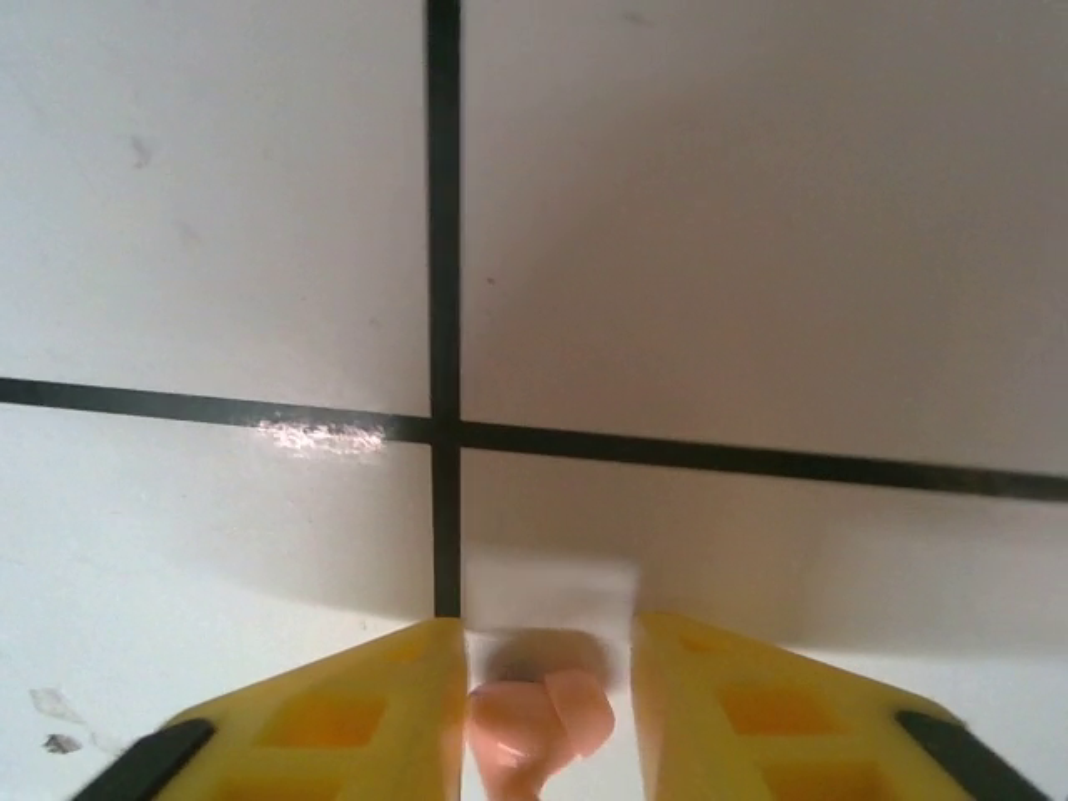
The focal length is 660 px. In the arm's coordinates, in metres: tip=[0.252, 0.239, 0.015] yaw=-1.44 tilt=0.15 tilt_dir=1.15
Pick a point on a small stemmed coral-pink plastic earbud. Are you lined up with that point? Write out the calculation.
Small stemmed coral-pink plastic earbud: pixel (528, 726)
Spot straight below the gripper: (552, 624)
Error right in the picture ≈ -0.002 m
Error up in the picture ≈ -0.006 m
Picture right, in the arm's axes = (cos(yaw), sin(yaw)) = (cos(-1.44), sin(-1.44)) = (0.130, -0.991)
Picture up, in the arm's axes = (-sin(yaw), cos(yaw)) = (0.991, 0.130)
Move = error right × picture right + error up × picture up = -0.002 × (0.130, -0.991) + (-0.006) × (0.991, 0.130) = (-0.006, 0.001) m
Goal = tip + move = (0.252, 0.239) + (-0.006, 0.001) = (0.246, 0.240) m
Length of the move = √((-0.006)² + 0.001²) = 0.006 m
Lined up (within 0.02 m)? 0.006 < 0.02, so yes
